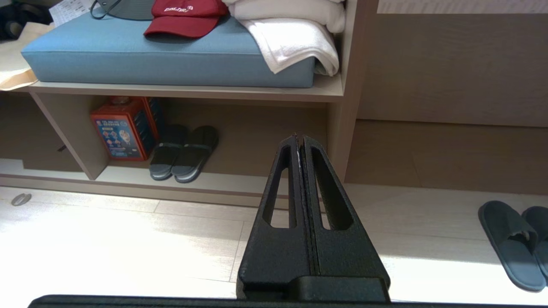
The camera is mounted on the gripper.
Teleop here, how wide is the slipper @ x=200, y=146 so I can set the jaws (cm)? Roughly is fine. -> The slipper @ x=200, y=146 has a width of 10 cm.
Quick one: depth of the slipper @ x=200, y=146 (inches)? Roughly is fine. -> Measured from the camera, the slipper @ x=200, y=146 is 39 in away.
